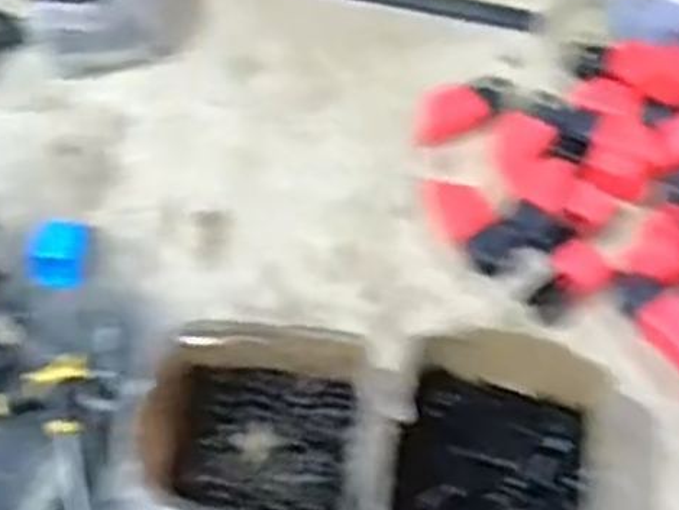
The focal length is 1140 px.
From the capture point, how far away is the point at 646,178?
0.905 metres

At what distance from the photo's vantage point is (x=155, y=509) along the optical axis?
2.331 feet

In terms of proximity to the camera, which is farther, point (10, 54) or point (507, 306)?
point (10, 54)

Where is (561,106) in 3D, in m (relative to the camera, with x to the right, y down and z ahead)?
(0.188, -0.126, 0.961)

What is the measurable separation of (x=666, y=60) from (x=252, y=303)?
0.435 meters

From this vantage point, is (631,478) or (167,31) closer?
(631,478)

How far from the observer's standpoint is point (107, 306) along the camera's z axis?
85.8 centimetres

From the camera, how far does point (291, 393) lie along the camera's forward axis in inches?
32.37

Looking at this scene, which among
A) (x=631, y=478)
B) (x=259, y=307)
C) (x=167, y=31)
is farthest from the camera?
(x=167, y=31)

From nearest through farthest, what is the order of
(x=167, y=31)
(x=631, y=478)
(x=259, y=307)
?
(x=631, y=478)
(x=259, y=307)
(x=167, y=31)

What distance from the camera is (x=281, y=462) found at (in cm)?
79.4

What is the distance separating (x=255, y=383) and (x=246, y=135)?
224 millimetres

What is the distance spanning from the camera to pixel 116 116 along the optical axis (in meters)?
0.974

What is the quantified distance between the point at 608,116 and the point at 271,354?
36.9 cm

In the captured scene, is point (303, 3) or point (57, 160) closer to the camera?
point (57, 160)

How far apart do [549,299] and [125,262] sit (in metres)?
0.329

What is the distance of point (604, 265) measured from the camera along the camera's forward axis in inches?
34.35

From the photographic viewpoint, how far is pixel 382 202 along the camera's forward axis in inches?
35.87

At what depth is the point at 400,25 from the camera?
1.052m

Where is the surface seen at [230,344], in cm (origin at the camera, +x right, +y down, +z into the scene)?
(-7.3, 5.9, 77.8)

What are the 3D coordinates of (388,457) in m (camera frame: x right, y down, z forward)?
(0.030, 0.122, 0.715)

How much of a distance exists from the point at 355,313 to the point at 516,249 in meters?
0.135

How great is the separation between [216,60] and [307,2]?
0.126 m
